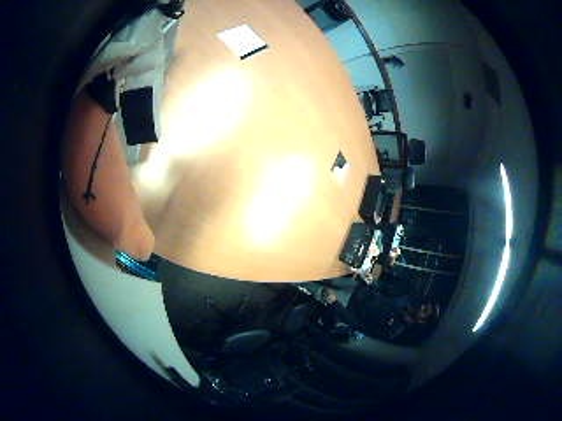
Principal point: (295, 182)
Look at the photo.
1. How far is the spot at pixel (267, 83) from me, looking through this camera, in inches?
Roughly 16.1 in.
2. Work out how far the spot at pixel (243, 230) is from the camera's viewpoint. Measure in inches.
About 15.3 in from the camera.
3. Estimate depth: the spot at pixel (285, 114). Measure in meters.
Maybe 0.473 m.
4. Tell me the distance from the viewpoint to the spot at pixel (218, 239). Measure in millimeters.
334 mm from the camera.
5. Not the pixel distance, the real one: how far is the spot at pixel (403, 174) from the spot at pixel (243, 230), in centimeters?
~222.8 cm
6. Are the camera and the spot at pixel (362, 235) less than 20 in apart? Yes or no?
no
